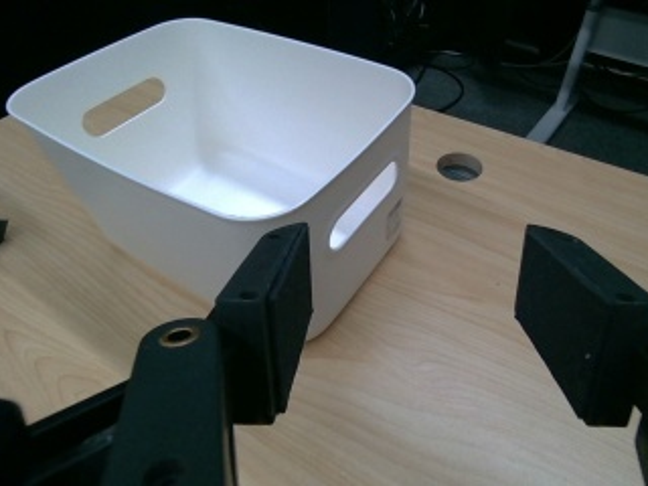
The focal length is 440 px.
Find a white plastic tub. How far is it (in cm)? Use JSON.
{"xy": [221, 132], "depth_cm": 46.8}
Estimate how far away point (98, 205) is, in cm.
32.9
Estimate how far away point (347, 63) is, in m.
0.345
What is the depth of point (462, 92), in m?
1.804
